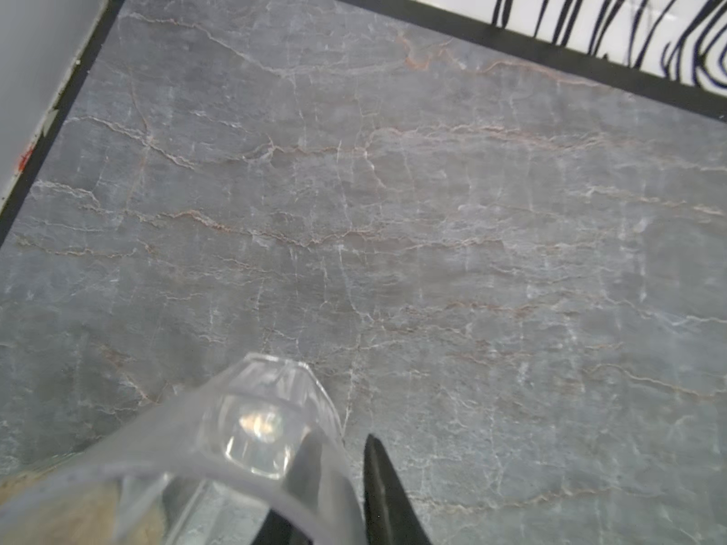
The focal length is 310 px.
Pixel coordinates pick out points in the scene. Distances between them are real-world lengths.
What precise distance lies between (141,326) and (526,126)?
0.778ft

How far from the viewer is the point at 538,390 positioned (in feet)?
0.528

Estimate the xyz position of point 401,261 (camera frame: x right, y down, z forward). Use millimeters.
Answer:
(20, -5, 167)

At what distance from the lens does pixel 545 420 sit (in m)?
0.159

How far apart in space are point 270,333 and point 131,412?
75mm

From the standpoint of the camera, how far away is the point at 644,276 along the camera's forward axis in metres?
0.176

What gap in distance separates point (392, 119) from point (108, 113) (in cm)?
16.4

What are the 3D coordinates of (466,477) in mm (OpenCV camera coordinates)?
(49, 93, 150)

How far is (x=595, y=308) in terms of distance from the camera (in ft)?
0.561

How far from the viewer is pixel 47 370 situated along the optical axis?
14.1cm

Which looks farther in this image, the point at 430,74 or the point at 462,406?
the point at 430,74

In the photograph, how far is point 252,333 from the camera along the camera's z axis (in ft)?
0.502

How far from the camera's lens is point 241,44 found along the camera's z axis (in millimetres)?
181

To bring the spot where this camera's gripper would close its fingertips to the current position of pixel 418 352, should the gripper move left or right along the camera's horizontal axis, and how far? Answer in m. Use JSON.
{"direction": "right", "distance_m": 0.035}

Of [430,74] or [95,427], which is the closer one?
[95,427]

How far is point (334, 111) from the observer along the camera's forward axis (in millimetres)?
179

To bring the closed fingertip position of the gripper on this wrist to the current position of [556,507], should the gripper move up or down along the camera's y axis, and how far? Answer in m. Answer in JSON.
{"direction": "down", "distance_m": 0.053}

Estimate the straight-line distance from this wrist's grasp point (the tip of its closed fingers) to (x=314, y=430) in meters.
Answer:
0.058

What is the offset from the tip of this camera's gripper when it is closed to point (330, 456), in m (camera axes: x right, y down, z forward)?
(-0.009, 0.030, 0.051)

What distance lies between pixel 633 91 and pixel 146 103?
0.290 m

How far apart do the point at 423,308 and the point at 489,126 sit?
4.26 inches

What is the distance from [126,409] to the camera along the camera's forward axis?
14.1cm

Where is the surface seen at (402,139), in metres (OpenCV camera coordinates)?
(0.022, -0.071, 0.179)

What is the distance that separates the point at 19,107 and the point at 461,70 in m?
0.295
